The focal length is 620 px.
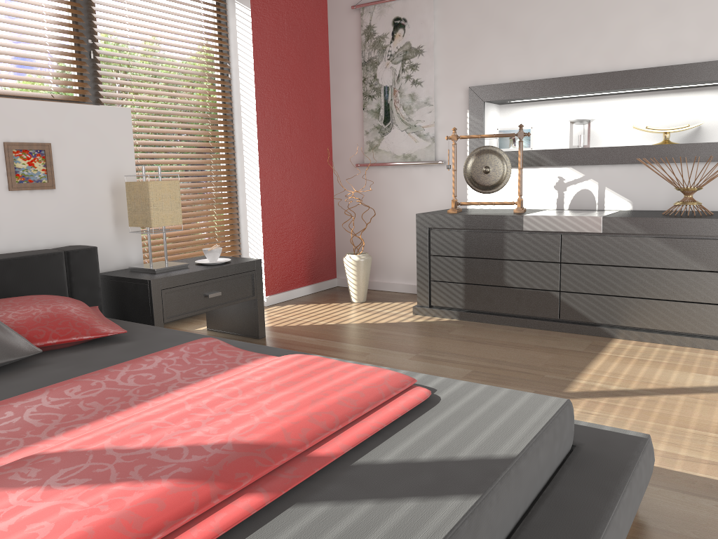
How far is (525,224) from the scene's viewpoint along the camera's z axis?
3.30 m

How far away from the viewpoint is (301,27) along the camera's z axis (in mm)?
4237

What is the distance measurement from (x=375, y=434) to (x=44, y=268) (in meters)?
1.85

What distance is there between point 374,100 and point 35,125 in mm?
2304

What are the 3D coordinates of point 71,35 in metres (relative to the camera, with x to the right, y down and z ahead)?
(-1.45, -1.18, 3.13)

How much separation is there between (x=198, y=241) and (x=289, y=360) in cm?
234

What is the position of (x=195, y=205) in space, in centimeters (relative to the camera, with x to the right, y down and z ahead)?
(-102, -40, 387)

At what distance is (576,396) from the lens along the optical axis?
235 centimetres

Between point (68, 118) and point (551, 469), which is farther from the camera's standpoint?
point (68, 118)

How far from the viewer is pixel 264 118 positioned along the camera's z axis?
3.99 m

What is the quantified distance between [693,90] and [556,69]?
0.76 meters

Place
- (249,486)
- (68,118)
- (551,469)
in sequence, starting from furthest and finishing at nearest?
(68,118), (551,469), (249,486)

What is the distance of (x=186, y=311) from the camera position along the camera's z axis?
2873mm

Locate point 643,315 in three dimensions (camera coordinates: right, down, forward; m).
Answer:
(1.39, 0.22, 3.04)

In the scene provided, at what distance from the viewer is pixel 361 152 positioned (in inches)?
176

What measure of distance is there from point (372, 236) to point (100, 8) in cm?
223

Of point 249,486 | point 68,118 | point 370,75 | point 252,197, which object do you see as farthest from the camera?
point 370,75

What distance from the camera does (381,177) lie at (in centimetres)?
441

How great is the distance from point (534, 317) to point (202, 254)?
201cm

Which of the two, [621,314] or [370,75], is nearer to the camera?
[621,314]

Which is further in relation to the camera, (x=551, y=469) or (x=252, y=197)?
(x=252, y=197)

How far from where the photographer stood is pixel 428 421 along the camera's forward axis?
1.38 metres

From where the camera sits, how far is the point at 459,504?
1.04 meters
